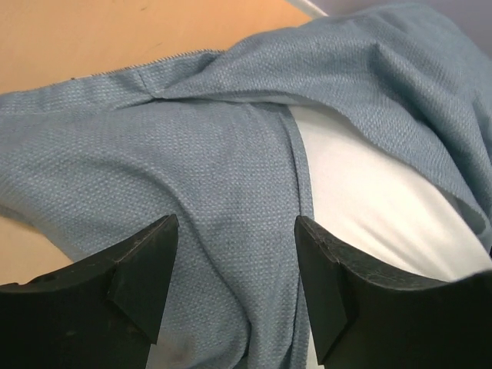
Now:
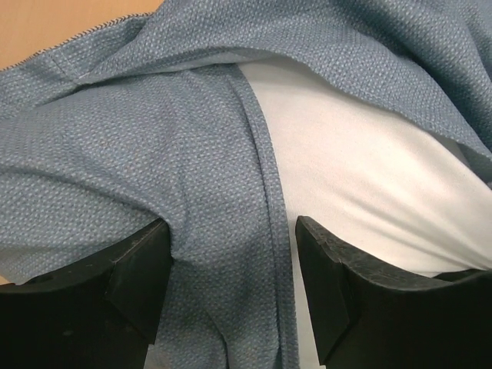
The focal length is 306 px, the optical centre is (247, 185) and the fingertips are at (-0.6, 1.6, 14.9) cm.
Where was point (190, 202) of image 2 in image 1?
[241, 210]
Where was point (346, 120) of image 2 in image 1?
[371, 165]
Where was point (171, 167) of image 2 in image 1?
[229, 178]
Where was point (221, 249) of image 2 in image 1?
[260, 254]
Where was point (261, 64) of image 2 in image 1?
[308, 109]
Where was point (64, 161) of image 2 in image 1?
[146, 156]
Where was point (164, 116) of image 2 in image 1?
[227, 137]
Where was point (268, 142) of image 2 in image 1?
[307, 173]
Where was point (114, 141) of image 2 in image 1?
[185, 149]
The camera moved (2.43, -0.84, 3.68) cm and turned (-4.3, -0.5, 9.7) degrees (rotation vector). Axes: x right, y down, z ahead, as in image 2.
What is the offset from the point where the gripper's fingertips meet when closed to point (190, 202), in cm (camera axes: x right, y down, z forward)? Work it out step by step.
In image 1: (241, 210)
Lens distortion: small
Corrected for the turn = (241, 210) rotated by (4.3, 0.5, -9.7) degrees = (246, 188)
Parallax in x = 246 − 190 = 56 px
Pixels from centre = 246 − 247 = -1 px
Depth = (focal length × move right − pixels from centre × move ahead) / parallax = (306 × 2.43 − (-1) × 3.68) / 56 = (743.58 − (-3.68)) / 56 = 747.26 / 56 = 13.3 cm
Right of the camera = (x − centre x) × depth / focal length = (190 − 247) × 13.3 / 306 = -2.5 cm
Down from the camera = (y − centre y) × depth / focal length = (202 − 185) × 13.3 / 306 = 0.7 cm
From the fingertips = (right, down, depth) − fingertips = (-2.5, 0.7, 13.3) − (-0.6, 1.6, 14.9) = (-1.9, -0.9, -1.6) cm
Would the fingertips close on that exact spot? maybe
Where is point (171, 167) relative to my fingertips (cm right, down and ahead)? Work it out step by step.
In image 1: (229, 178)
Lens distortion: small
Corrected for the turn = (229, 178) rotated by (4.3, 0.5, -9.7) degrees = (229, 158)
Parallax in x = 229 − 171 = 58 px
Pixels from centre = 229 − 247 = -18 px
Depth = (focal length × move right − pixels from centre × move ahead) / parallax = (306 × 2.43 − (-18) × 3.68) / 58 = (743.58 − (-66.24)) / 58 = 809.82 / 58 = 14.0 cm
Right of the camera = (x − centre x) × depth / focal length = (171 − 247) × 14.0 / 306 = -3.5 cm
Down from the camera = (y − centre y) × depth / focal length = (167 − 185) × 14.0 / 306 = -0.8 cm
From the fingertips = (right, down, depth) − fingertips = (-3.5, -0.8, 14.0) − (-0.6, 1.6, 14.9) = (-2.9, -2.4, -0.9) cm
Would the fingertips close on that exact spot? no
